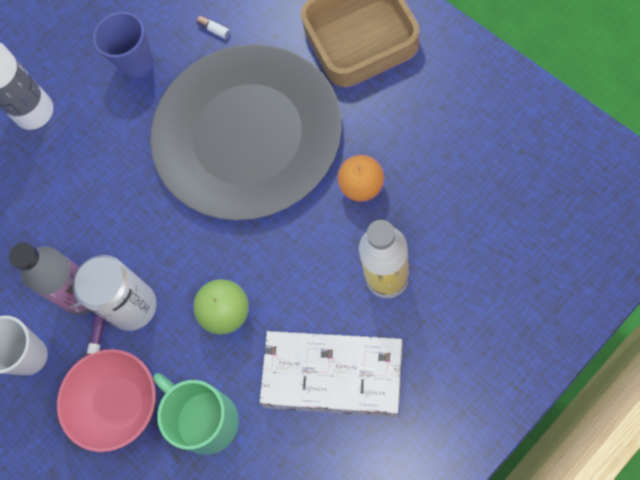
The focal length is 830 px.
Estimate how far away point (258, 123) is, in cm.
115.2
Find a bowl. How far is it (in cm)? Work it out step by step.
Location: (106, 400)
Edge pixels: (106, 350), (106, 450)
Size in the image = 450 − 350 = 100 px
Real size ≈ 12.0 cm
Depth = focal length × real size ÷ size in the image = 830 × 12.0 ÷ 100 = 99.6 cm
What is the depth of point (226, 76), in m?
1.176
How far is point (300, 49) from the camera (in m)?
1.187
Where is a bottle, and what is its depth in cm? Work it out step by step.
Location: (48, 275)
Edge pixels: (41, 295), (65, 257)
Size in the image = √((65 − 41)² + (295 − 257)²) = 45 px
Real size ≈ 5.3 cm
Depth = focal length × real size ÷ size in the image = 830 × 5.3 ÷ 45 = 97.8 cm
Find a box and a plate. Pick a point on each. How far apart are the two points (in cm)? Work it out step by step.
Box: at (332, 374), depth ≈ 99.0 cm
Plate: at (245, 132), depth ≈ 115.0 cm
Offset in the image plane ≈ 32.9 cm
Depth offset = 115.0 − 99.0 = 16.0 cm
Straight-line distance = √(offset in the image plane² + depth offset²) = √(32.9² + 16.0²) = 36.6 cm
